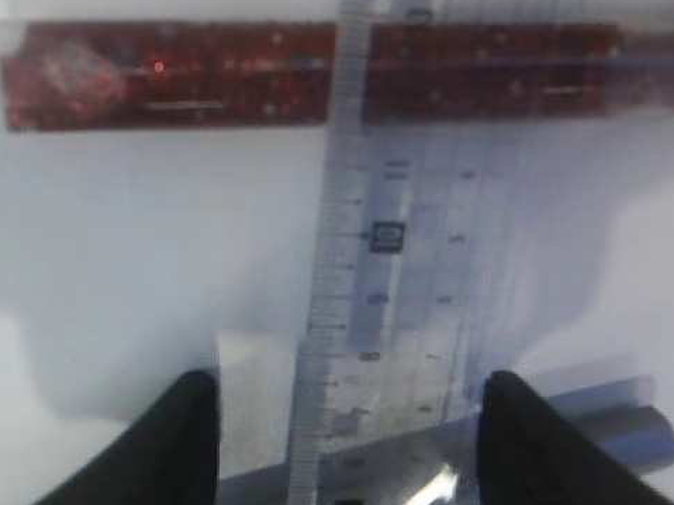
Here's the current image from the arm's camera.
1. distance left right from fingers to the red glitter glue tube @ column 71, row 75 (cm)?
left: 3.5
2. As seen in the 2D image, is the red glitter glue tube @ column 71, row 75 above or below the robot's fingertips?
above
